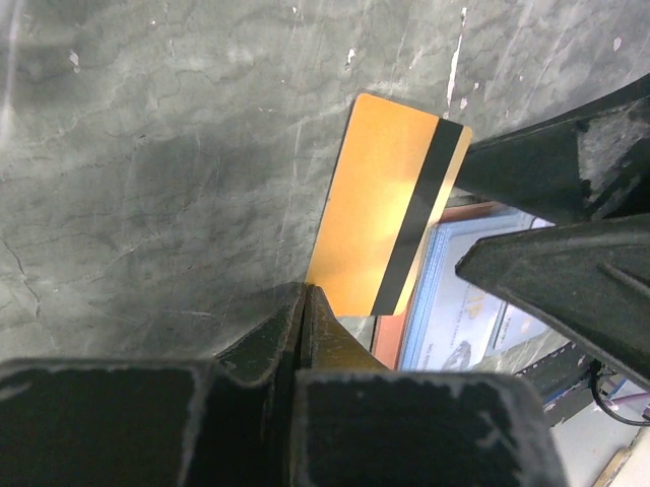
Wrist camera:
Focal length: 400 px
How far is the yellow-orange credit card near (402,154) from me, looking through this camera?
5.9 inches
